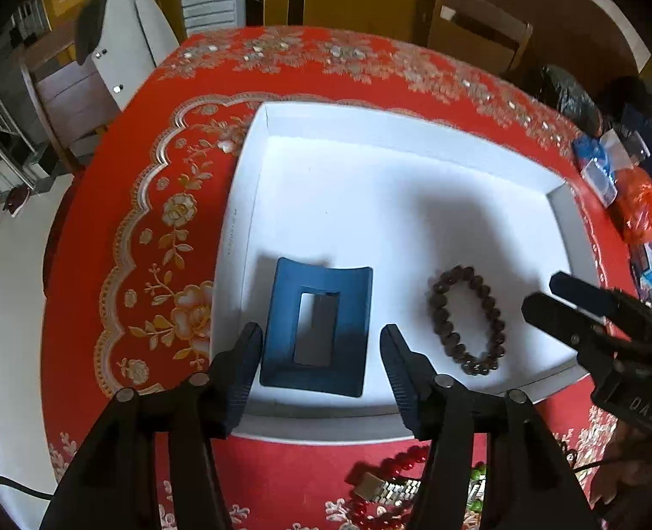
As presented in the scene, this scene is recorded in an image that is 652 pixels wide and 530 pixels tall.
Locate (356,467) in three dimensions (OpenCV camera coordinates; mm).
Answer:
(19, 120, 122)

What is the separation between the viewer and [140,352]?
0.13 meters

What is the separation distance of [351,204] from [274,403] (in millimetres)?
135

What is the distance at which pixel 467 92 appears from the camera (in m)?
0.28

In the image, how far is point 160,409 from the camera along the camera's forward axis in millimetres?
60

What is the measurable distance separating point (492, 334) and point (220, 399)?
0.578 feet

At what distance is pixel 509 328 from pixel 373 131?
0.19m

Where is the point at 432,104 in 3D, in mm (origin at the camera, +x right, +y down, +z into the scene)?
(125, -187, 249)

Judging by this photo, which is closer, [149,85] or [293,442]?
[293,442]

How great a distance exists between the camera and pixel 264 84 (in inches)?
8.75

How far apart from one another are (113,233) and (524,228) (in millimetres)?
356

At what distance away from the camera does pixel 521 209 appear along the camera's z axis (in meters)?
0.21

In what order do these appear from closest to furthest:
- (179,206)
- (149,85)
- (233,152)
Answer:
(179,206), (233,152), (149,85)

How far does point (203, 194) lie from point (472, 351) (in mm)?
216

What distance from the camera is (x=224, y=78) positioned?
223 millimetres

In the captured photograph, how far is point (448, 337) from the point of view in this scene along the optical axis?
152mm

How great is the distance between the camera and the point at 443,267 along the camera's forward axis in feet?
0.56

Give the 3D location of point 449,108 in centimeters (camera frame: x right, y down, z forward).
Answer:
(15.0, -19.0, 25.3)

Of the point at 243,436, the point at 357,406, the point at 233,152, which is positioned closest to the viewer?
the point at 243,436

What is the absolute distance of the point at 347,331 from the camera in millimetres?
120

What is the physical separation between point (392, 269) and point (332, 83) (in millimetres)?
213

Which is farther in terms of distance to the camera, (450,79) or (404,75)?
(450,79)

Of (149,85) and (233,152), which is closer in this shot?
(233,152)
